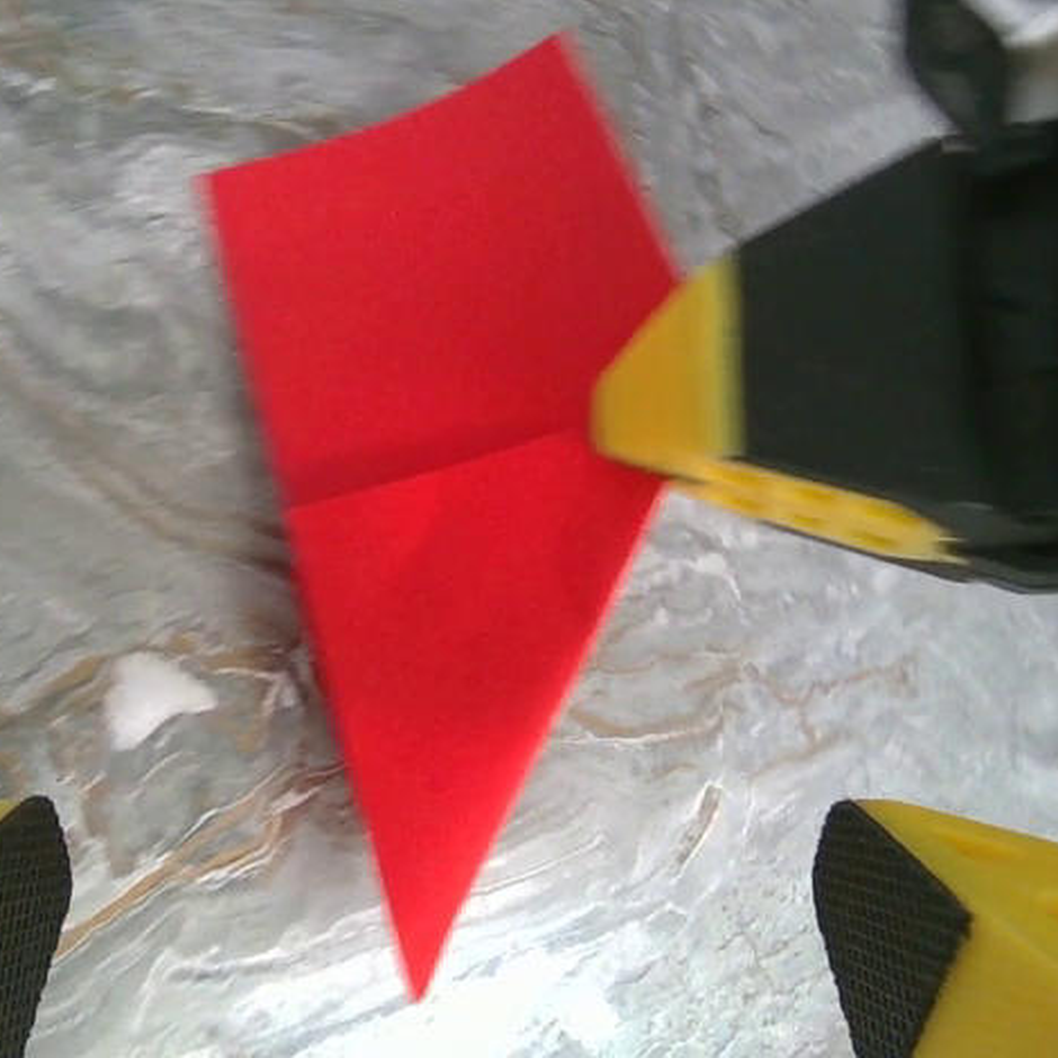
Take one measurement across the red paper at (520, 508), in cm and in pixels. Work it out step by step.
Actual size ~ 7.4 cm
Edge pixels: (296, 561), (651, 478)
Size in the image = sqrt((651 - 296)**2 + (561 - 478)**2) = 365 px
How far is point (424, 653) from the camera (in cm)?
17.5
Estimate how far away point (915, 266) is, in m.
0.13
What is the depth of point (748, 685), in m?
0.26
